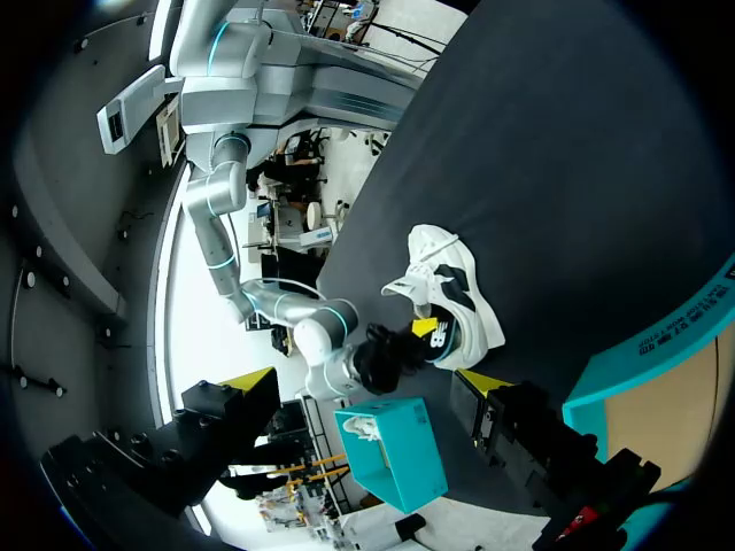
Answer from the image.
Euclidean the spot at pixel x=193, y=355–the sneaker at x=450, y=301 - 3.51 m
the sneaker at x=450, y=301 depth - 0.35 m
the spot at pixel x=178, y=325/the spot at pixel x=507, y=119 closer to camera - The spot at pixel x=507, y=119
the spot at pixel x=319, y=229 camera depth - 3.31 m
farther item, the spot at pixel x=199, y=202 vs the spot at pixel x=558, y=233 - The spot at pixel x=199, y=202
the spot at pixel x=193, y=355 camera range - 2.62 m
the spot at pixel x=252, y=364 distance from lens - 2.91 m
